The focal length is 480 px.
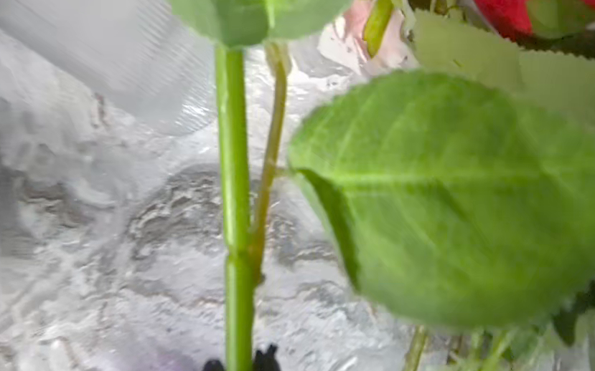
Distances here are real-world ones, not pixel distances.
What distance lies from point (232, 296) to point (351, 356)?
17.4 cm

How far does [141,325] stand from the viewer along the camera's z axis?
0.289 meters

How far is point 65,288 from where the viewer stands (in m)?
0.317

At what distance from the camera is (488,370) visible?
0.200m

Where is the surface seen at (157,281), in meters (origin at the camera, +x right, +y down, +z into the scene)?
(-0.086, 0.052, 0.291)

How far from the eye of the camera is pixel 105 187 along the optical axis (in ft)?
1.056

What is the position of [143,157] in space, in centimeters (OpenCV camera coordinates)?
(-10.5, -1.8, 31.4)

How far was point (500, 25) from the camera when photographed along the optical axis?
17.0 cm

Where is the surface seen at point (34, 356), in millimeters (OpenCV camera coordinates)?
(-175, 104, 316)

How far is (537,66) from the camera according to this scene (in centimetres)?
15.9

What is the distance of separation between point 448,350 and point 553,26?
5.28 inches

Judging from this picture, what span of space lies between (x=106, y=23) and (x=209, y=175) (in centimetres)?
11.0

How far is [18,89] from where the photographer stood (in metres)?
0.382

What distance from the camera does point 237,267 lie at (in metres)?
0.080

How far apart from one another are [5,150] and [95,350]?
0.598ft

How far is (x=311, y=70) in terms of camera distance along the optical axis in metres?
0.279
